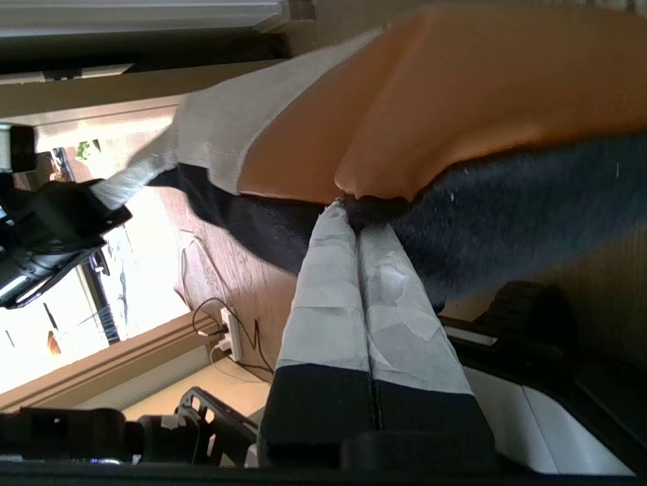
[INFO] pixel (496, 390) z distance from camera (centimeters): 46
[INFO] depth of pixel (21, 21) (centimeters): 51
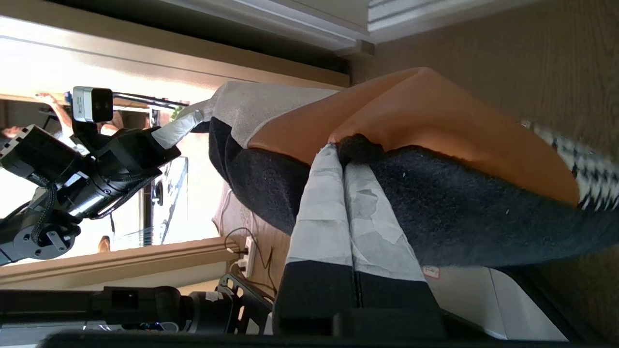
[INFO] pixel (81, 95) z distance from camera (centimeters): 39
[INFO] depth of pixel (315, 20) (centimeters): 79
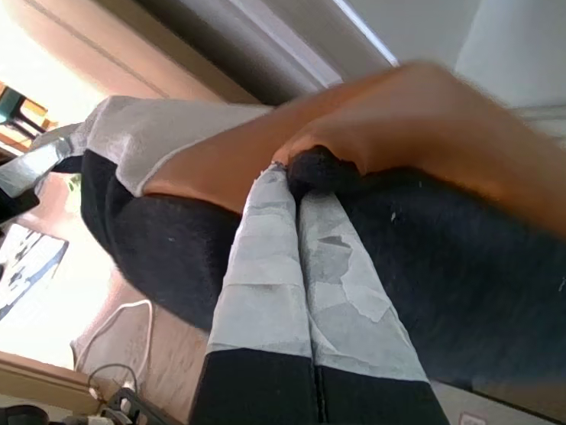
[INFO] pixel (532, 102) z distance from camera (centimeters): 90
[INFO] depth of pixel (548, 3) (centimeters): 95
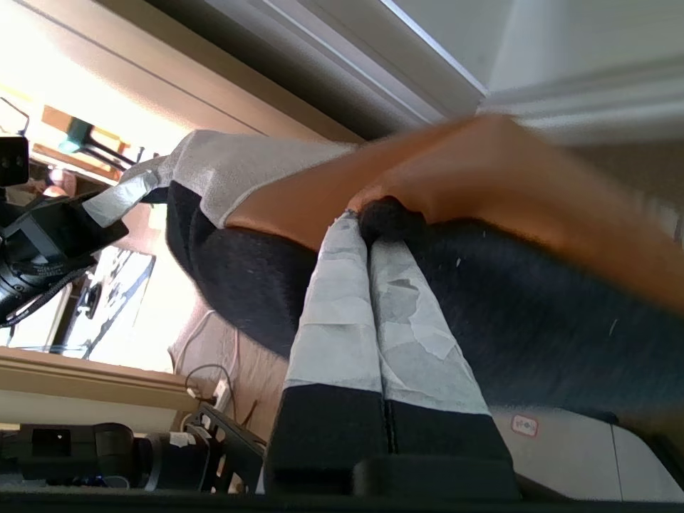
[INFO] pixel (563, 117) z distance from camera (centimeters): 86
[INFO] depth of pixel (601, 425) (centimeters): 55
